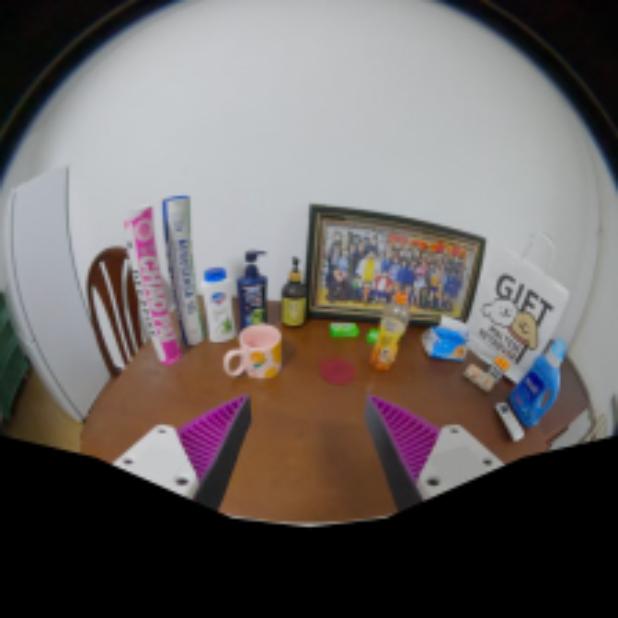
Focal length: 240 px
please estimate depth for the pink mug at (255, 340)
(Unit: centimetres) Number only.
58.9
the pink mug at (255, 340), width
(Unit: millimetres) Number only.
111
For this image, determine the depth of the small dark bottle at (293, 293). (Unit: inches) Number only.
26.7
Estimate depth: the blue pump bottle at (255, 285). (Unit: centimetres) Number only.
60.8
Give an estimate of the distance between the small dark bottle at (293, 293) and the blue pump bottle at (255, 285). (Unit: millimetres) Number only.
119
